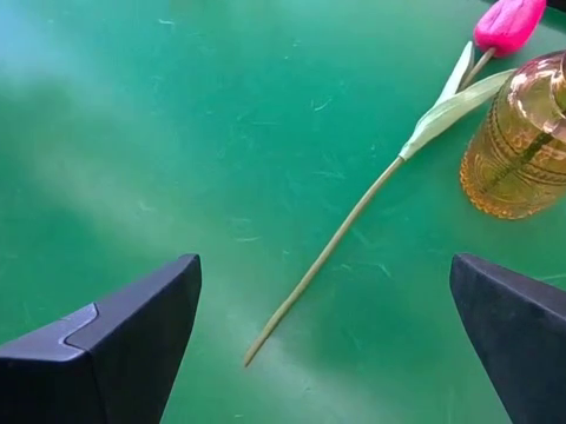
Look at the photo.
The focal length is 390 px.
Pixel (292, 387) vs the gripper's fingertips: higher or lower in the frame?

Pixel (292, 387) is lower in the frame.

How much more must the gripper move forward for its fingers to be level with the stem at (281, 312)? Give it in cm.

That'd be 12.7 cm.

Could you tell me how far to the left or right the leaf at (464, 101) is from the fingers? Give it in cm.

Close to 9.9 cm to the right.

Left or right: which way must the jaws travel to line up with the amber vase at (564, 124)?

Looks like right.

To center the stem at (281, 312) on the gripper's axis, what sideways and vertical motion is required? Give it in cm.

The in-plane displacement from the gripper axis to the stem at (281, 312) amounts to 2.4 cm to the left and 10.4 cm down.

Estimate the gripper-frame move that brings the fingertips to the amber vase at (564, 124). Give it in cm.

The TCP reaches the amber vase at (564, 124) after a tool-frame translation of 10.5 cm to the right, 3.2 cm up and 7.3 cm forward.

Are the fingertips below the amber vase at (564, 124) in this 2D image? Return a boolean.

True.

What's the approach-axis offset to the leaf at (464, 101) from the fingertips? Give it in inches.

That'd be 6.7 in.

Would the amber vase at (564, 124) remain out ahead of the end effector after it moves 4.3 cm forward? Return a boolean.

True

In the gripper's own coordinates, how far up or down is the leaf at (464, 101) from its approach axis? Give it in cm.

The up/down move of the end effector in its own frame that lines it up with the leaf at (464, 101) is 3.3 cm up.

